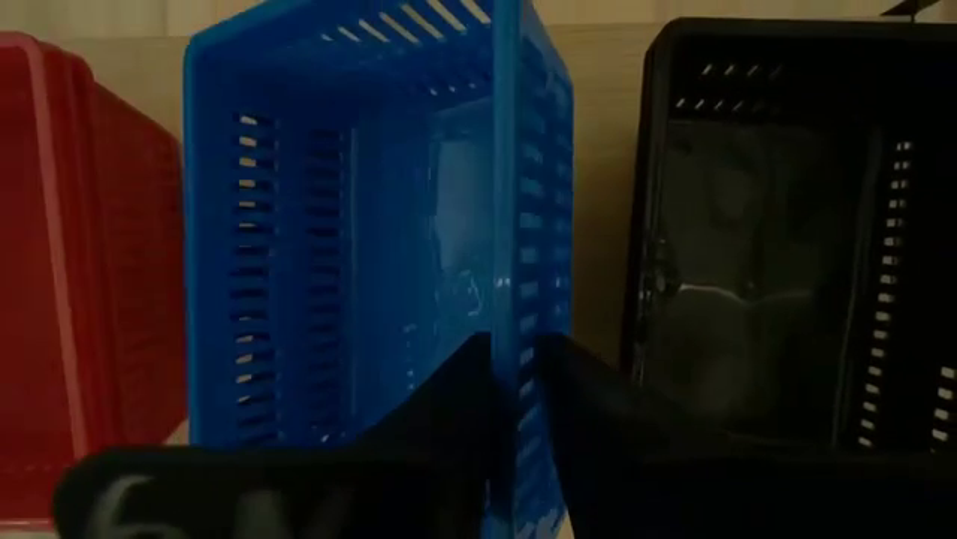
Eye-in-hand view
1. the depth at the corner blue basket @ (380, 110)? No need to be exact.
The z-distance from the camera to the corner blue basket @ (380, 110) is 183 mm.
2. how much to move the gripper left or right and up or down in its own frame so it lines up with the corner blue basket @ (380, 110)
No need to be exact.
To center the corner blue basket @ (380, 110) on the tool axis, the gripper moves 49 mm left and 51 mm up.
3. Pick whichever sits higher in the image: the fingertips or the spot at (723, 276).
The spot at (723, 276) is higher in the image.
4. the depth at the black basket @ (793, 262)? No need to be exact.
The z-distance from the camera to the black basket @ (793, 262) is 191 mm.
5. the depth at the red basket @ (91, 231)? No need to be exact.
The z-distance from the camera to the red basket @ (91, 231) is 155 mm.
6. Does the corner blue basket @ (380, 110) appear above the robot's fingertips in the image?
Yes.
